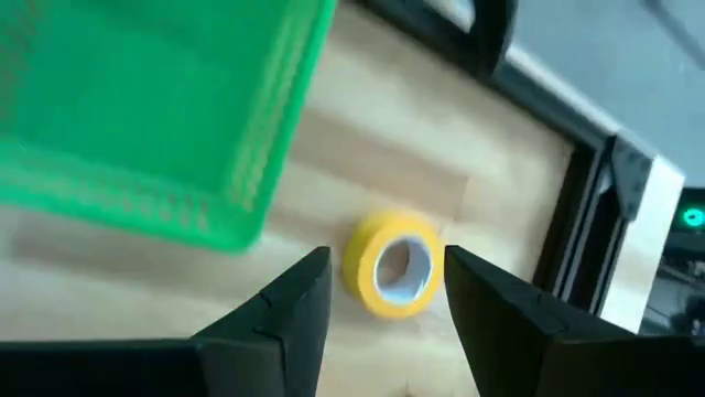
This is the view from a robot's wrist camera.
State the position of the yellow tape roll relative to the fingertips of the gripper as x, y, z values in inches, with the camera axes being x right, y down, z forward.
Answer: (0.4, 1.7, 4.2)
